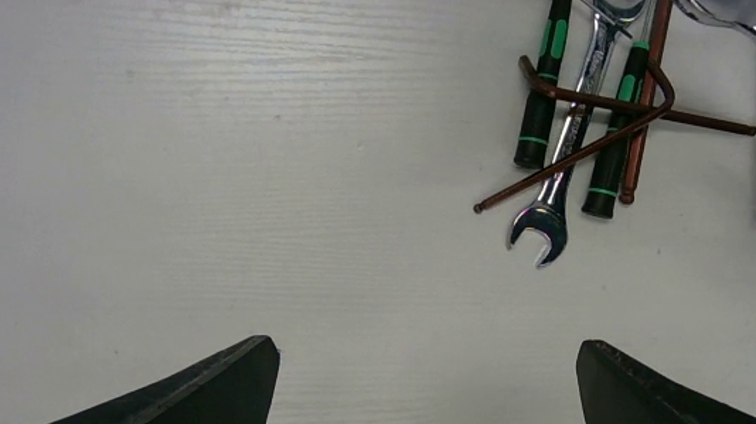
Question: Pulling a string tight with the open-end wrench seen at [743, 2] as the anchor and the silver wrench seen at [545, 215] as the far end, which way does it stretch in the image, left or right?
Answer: left

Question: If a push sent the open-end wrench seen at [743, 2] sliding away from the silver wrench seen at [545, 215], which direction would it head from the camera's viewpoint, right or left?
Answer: right

